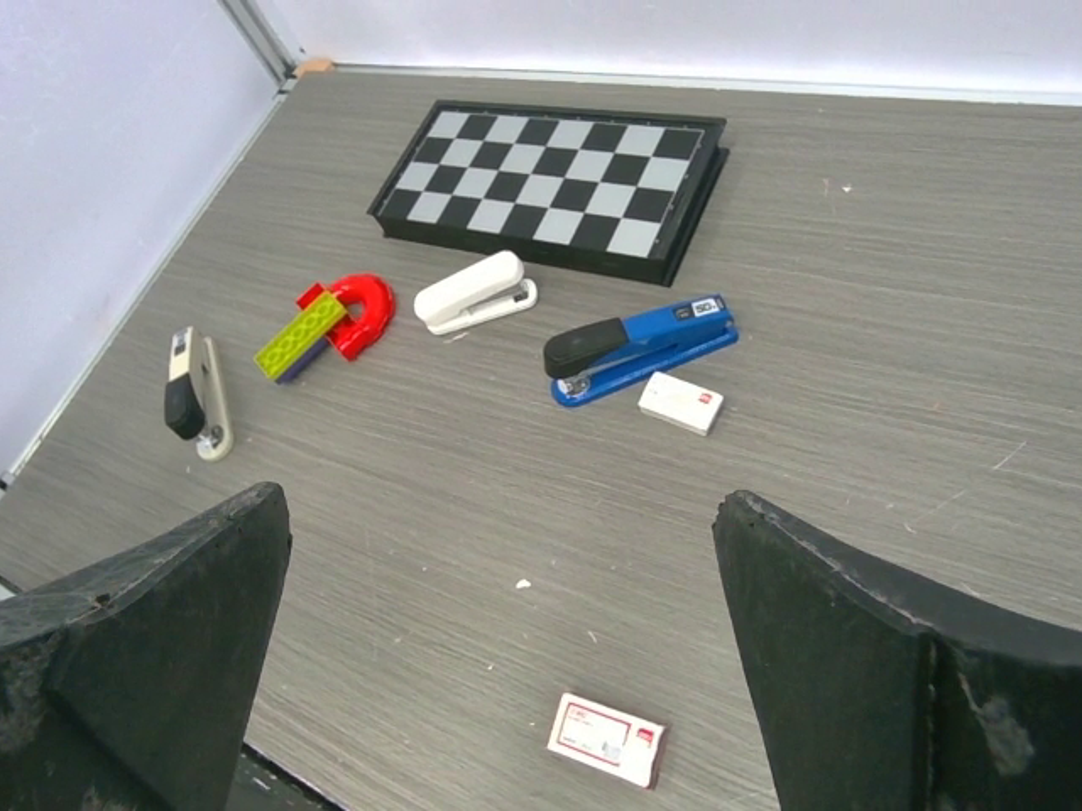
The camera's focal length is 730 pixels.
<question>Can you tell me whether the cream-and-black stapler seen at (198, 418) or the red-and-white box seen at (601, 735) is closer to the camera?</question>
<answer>Going with the red-and-white box.</answer>
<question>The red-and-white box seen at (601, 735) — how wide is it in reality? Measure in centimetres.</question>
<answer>Around 3.6cm, I'd say.</answer>
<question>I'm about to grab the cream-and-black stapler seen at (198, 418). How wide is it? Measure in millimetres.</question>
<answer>It measures about 57mm.</answer>
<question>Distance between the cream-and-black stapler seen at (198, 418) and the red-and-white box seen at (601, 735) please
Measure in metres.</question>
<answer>0.453m or so.</answer>
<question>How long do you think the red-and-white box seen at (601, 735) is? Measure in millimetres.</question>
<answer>close to 68mm</answer>
